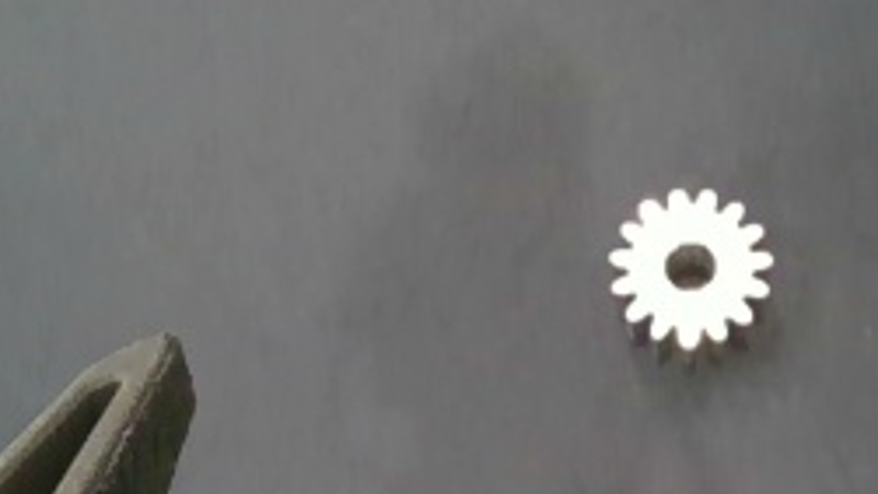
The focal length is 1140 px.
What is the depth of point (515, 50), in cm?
41.1
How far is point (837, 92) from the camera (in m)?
0.39
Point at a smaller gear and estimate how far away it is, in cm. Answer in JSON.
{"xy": [694, 261], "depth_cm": 36.9}
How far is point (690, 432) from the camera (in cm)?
38.2
